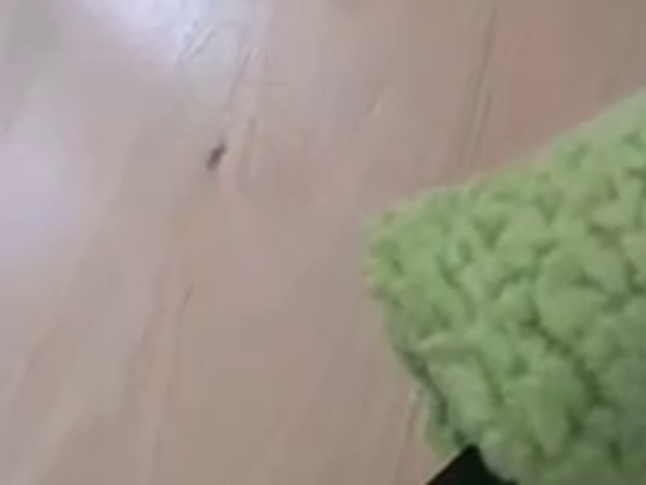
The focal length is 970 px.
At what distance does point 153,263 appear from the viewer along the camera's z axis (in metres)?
0.15

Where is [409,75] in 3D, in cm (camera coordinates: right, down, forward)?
(1.3, -2.4, 14.2)

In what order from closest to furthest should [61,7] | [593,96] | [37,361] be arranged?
[593,96] → [37,361] → [61,7]

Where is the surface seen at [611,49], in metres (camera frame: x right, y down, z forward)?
(0.039, -0.026, 0.127)

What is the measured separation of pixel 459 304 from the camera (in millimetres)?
84

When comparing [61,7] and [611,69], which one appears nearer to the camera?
[611,69]

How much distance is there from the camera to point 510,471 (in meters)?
0.07

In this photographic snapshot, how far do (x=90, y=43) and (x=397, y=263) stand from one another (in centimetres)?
10.6

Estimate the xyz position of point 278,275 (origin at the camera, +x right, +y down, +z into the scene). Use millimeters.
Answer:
(-5, 5, 136)

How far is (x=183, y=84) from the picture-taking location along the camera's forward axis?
164 mm

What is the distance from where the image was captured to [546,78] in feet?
0.43

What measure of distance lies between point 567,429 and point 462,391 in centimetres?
1.0

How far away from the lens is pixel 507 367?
0.08 metres

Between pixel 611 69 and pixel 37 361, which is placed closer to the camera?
pixel 611 69

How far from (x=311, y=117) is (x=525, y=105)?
3.4 centimetres

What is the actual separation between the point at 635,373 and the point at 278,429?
0.06 meters

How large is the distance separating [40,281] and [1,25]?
0.202ft

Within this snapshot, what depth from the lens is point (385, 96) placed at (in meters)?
0.14

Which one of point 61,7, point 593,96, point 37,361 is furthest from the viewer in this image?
point 61,7

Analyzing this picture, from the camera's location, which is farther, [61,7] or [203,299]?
[61,7]

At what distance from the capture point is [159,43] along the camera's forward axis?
6.79 inches

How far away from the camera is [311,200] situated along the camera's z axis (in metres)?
0.14
